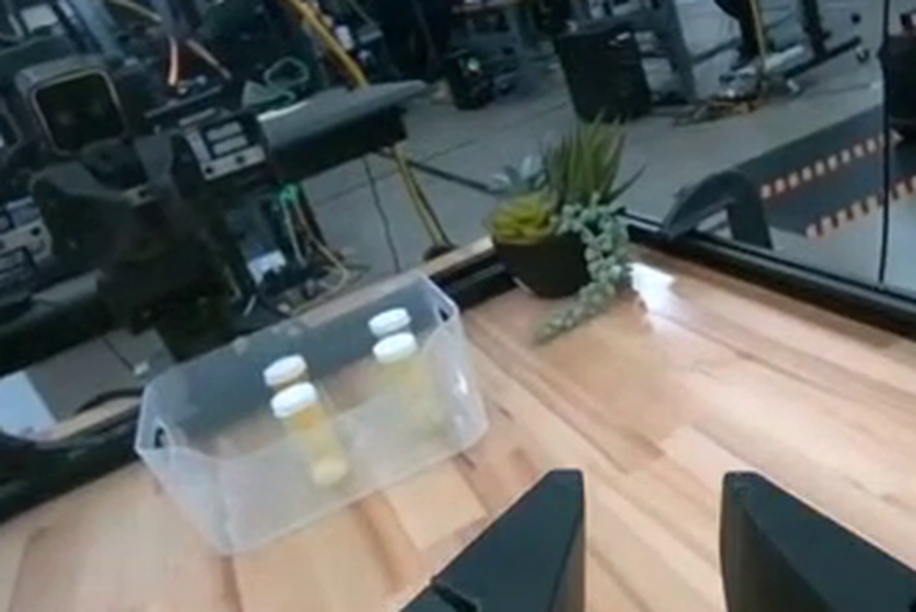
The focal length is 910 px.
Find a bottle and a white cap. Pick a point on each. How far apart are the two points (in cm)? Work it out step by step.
Bottle: pixel (297, 411), depth ≈ 53.0 cm
White cap: pixel (391, 322), depth ≈ 60.3 cm
Difference in the image plane ≈ 6.8 cm
Depth difference = 60.3 − 53.0 = 7.3 cm
Straight-line distance = √(difference in the image plane² + depth difference²) = √(6.8² + 7.3²) = 10.0 cm
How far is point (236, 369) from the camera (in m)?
0.620
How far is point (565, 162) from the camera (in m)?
0.710
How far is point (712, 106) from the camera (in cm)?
458.0
